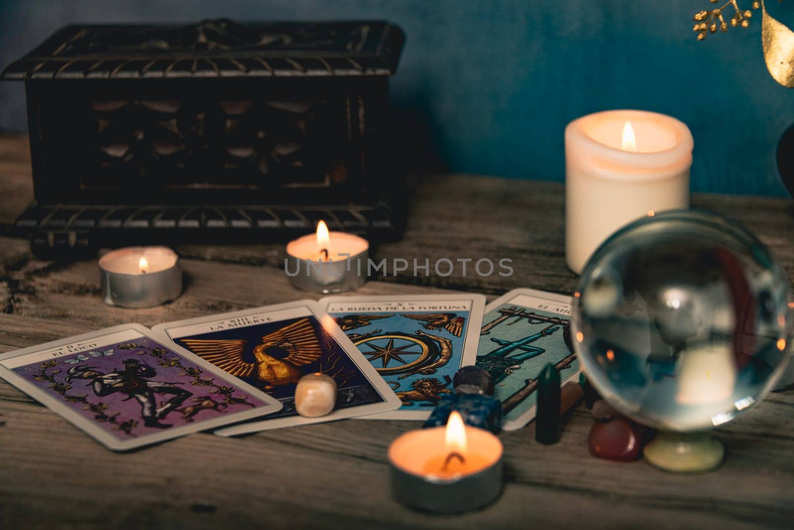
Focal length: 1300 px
Input: I'm trying to tell which is farther from the camera, the white pillar candle near <621, 174> or the green glass stand. Return JSON.
Output: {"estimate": "white pillar candle"}
Input: What depth would a depth sensor at the camera report for the red tumbled stone near <614, 441>? Use cm. A rough figure will do. Return JSON.
Output: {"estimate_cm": 48}
Input: Is pixel <23, 264> or pixel <753, 370> the nearer one? Return JSON.
Output: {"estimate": "pixel <753, 370>"}
Input: Tell me how far it is between the green glass stand near <685, 452> and the white pillar candle near <621, 174>. Use cm. A rough figure will do. Return JSON.
Output: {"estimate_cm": 17}
Input: Along the viewing direction, how far away is pixel <514, 404>? Use cm. A rough figure will do. Return JSON.
Output: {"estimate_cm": 52}
Input: Between pixel <23, 264> and the red tumbled stone near <614, 441>, what's the distance? Use cm. A rough figure will do. Return JSON.
Output: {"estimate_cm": 35}
